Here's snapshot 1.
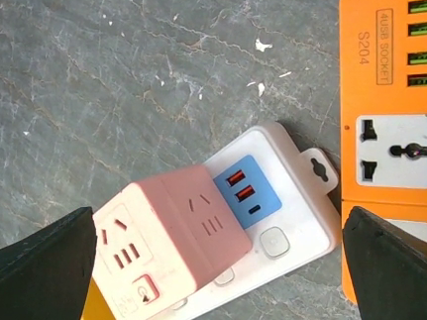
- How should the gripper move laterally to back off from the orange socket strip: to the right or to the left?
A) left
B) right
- A
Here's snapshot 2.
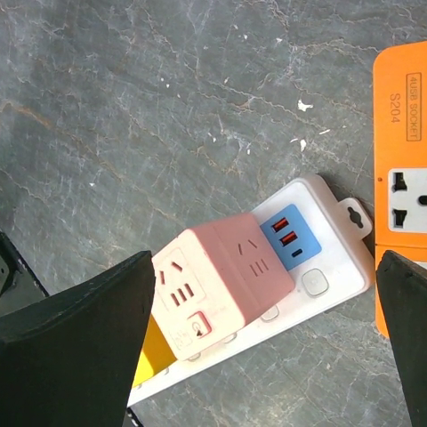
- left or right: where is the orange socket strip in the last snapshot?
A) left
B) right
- B
